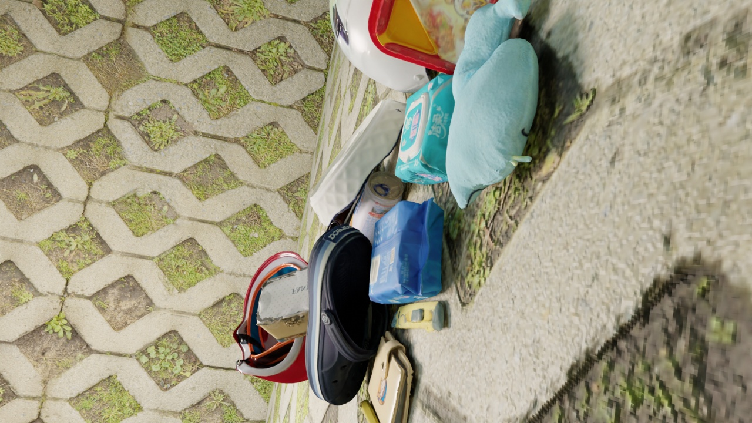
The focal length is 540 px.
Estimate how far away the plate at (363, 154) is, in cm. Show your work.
Opposite edges: (403, 102), (316, 213)
True size across the line of sight ≈ 19.7 cm
Size in pixels = √((403 - 316)² + (213 - 102)²) = 141 px
Distance = focal length × true size / size in pixels = 540 × 19.7 / 141 = 75.4 cm
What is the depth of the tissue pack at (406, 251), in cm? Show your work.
Opposite edges: (406, 200), (406, 303)
True size across the line of sight ≈ 10.5 cm
Size in pixels = 303 - 200 = 103 px
Distance = focal length × true size / size in pixels = 540 × 10.5 / 103 = 55.0 cm
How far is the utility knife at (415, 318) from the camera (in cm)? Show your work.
Opposite edges: (393, 316), (445, 316)
True size across the line of sight ≈ 5.3 cm
Size in pixels = 445 - 393 = 52 px
Distance = focal length × true size / size in pixels = 540 × 5.3 / 52 = 55.0 cm
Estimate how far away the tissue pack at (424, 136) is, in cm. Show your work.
Opposite edges: (440, 73), (430, 184)
True size across the line of sight ≈ 11.3 cm
Size in pixels = √((440 - 430)² + (184 - 73)²) = 111 px
Distance = focal length × true size / size in pixels = 540 × 11.3 / 111 = 55.0 cm
